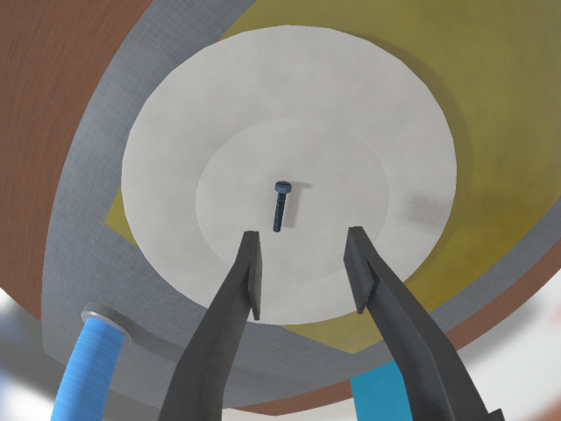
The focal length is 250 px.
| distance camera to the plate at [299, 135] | 15.6cm. |
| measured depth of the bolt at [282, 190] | 16.5cm. |
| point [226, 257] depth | 21.2cm. |
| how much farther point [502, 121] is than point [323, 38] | 3.6cm. |
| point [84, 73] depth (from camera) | 80.9cm. |
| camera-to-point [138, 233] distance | 18.0cm. |
